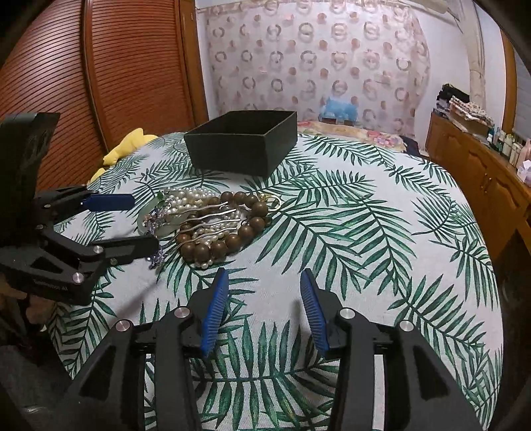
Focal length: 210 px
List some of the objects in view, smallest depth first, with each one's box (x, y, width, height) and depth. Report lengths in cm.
1. brown wooden bead bracelet: [175, 191, 107, 78], 19.3 cm
2. white pearl necklace: [166, 188, 49, 27], 20.7 cm
3. black box: [184, 110, 113, 67], 22.2 cm
4. yellow plush toy: [89, 128, 69, 55], 63.3 cm

